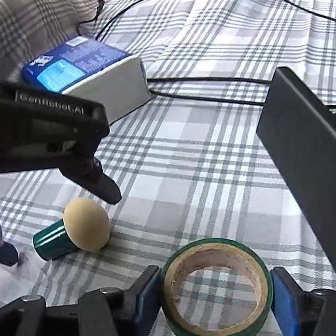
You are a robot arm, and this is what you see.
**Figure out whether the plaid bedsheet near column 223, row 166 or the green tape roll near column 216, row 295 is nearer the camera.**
The green tape roll

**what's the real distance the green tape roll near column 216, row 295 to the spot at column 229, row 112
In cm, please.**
18.5 cm

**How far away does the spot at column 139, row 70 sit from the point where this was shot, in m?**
0.358 m

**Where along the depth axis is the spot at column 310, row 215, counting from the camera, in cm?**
21.9 cm

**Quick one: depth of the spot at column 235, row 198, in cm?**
25.8 cm

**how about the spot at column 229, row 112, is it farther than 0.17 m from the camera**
Yes

